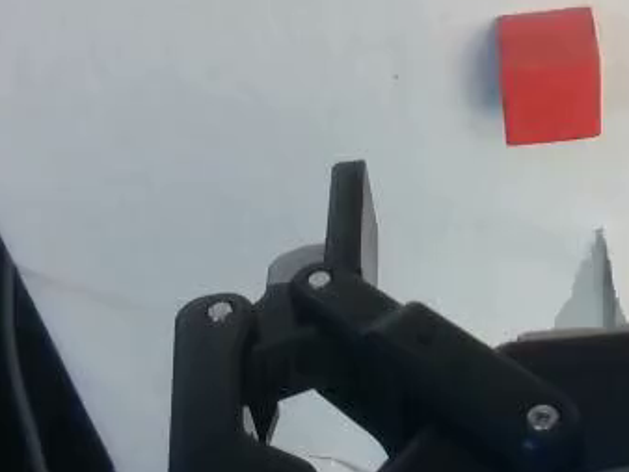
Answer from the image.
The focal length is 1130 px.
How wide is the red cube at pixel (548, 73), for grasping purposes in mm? 49 mm
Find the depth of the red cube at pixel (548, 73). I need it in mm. 559 mm
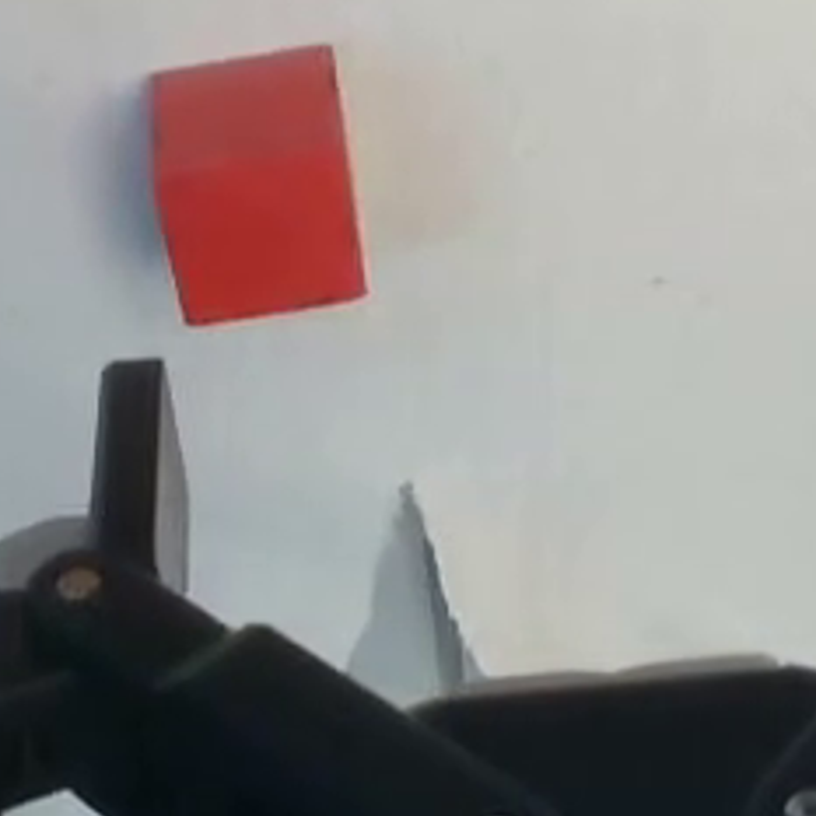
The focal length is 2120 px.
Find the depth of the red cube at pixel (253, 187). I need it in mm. 536 mm
